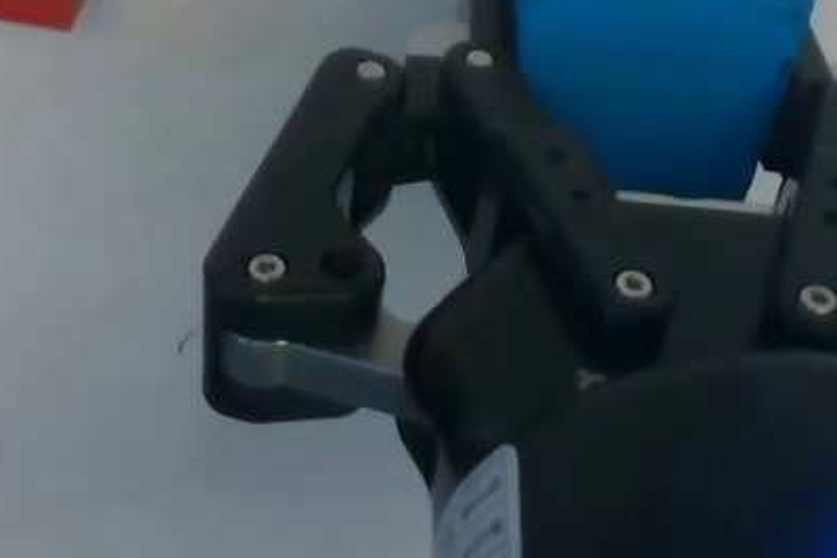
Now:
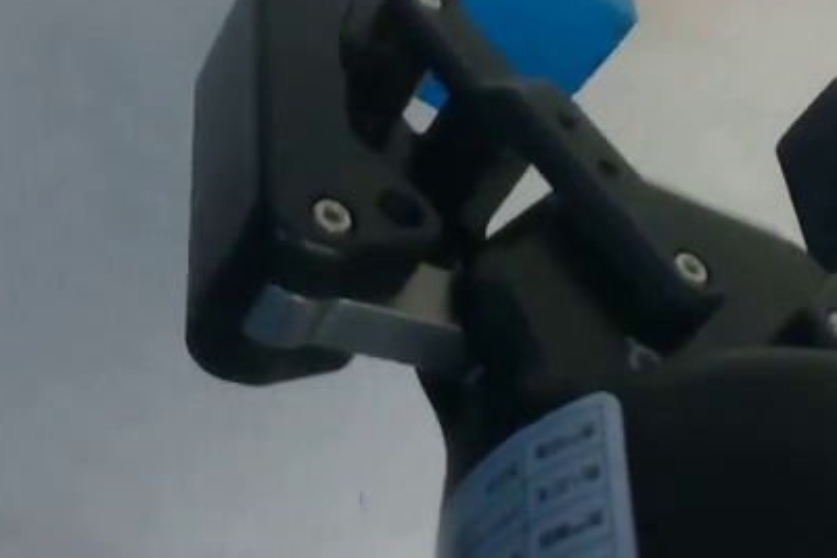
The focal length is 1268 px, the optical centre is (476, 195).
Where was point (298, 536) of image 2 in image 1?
out of view
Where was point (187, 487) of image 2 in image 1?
out of view
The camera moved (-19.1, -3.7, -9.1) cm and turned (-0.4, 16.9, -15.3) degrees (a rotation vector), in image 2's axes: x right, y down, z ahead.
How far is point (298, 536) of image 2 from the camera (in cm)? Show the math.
Match in image 1: out of view, so can't triangulate
Estimated depth ≈ 59.2 cm
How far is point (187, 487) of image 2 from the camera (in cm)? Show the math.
Match in image 1: out of view, so can't triangulate
Estimated depth ≈ 56.7 cm
